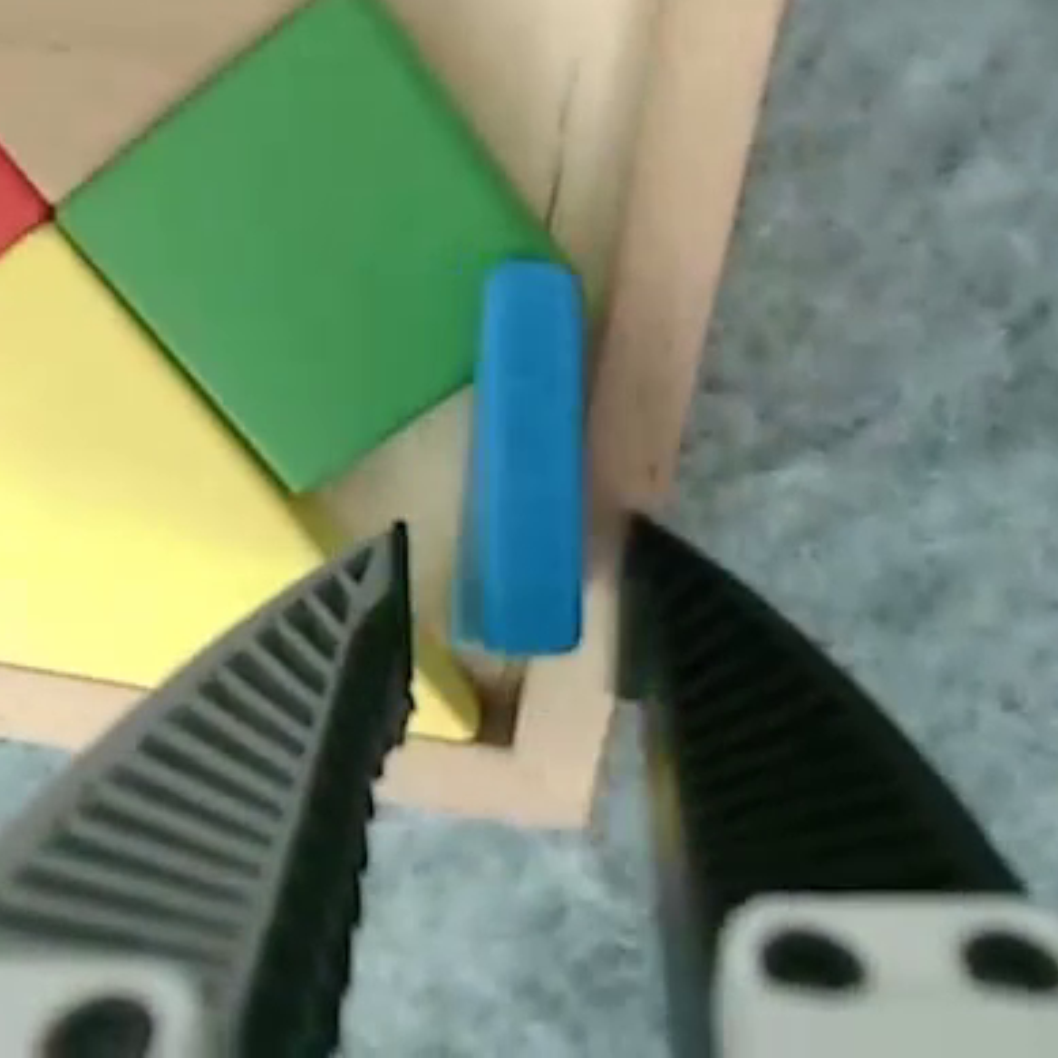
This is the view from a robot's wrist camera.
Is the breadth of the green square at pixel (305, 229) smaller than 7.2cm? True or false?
True.
